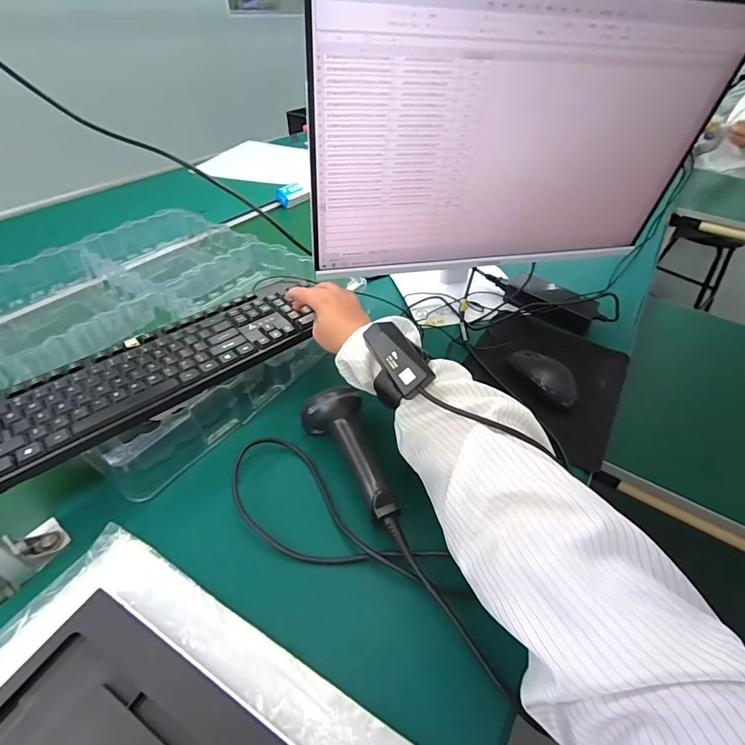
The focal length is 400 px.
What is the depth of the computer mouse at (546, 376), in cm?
55.4
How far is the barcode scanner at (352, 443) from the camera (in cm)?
42.1
